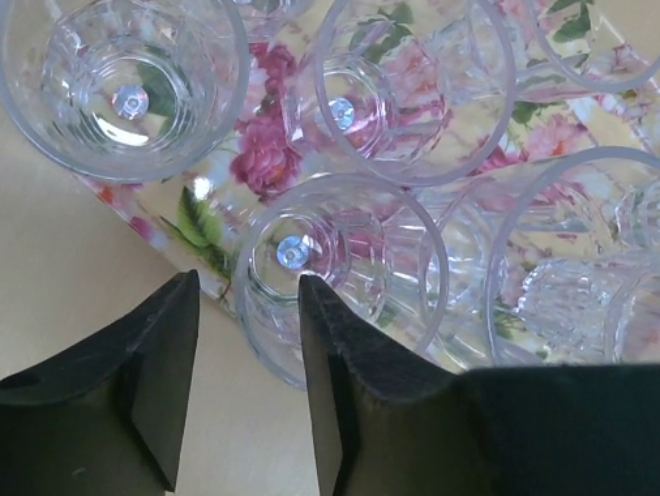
Query: how much further forward from the gripper tips to the flowered tray seen at x=191, y=214
Use millimetres.
Result: about 51 millimetres
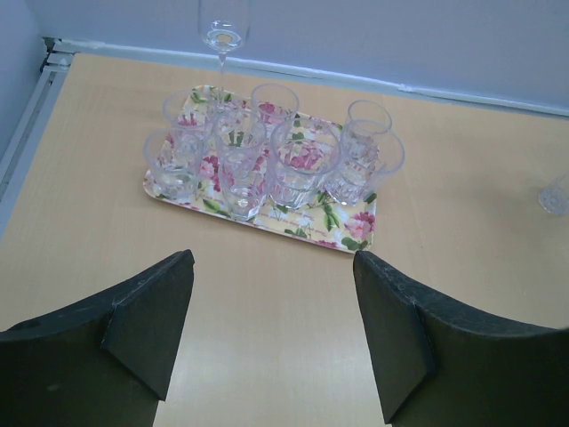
Query: how much further forward from the gripper tips to the flowered tray seen at x=329, y=224
Use millimetres.
Result: about 199 millimetres
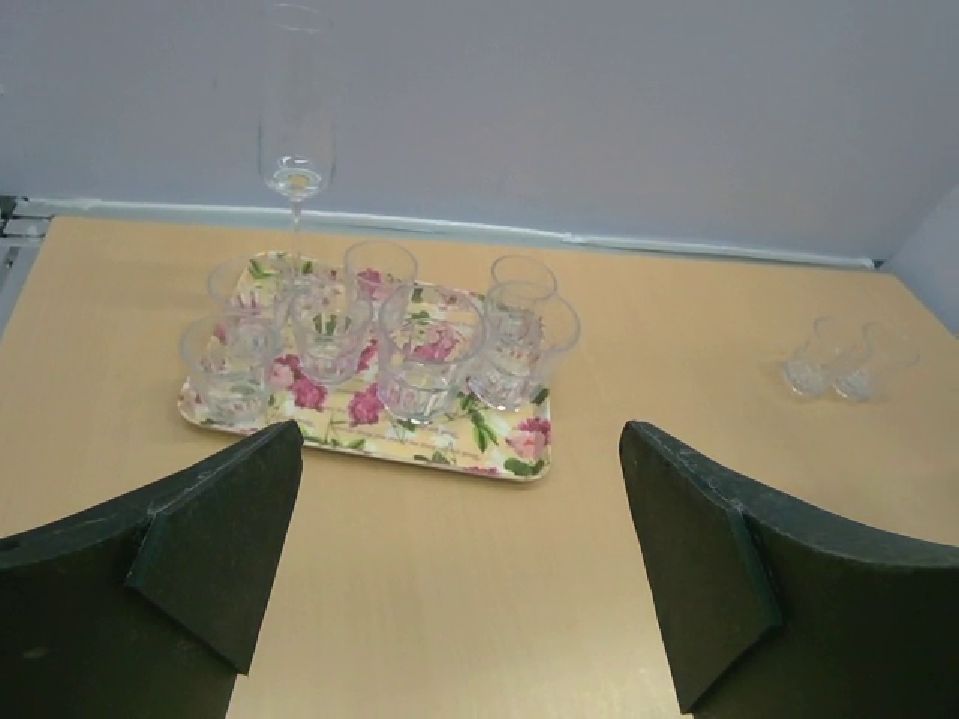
Query: how much further forward from the gripper tips to the flowered tray seen at x=477, y=441
Use millimetres.
Result: about 182 millimetres
